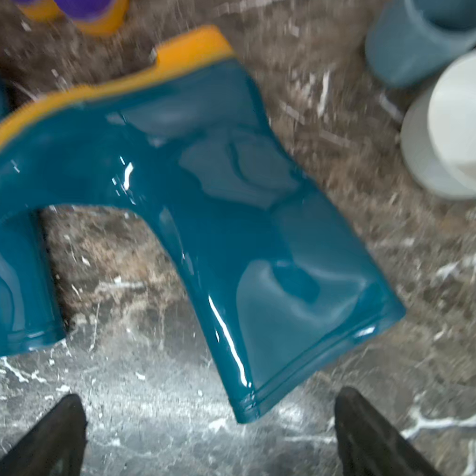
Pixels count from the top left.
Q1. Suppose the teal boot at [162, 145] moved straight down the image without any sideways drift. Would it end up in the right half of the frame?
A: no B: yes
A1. A

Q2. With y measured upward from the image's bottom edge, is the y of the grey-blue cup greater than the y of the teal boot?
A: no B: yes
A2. B

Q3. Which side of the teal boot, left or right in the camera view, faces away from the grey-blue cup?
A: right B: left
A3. B

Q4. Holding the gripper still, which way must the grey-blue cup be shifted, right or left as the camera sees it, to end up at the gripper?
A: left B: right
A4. A

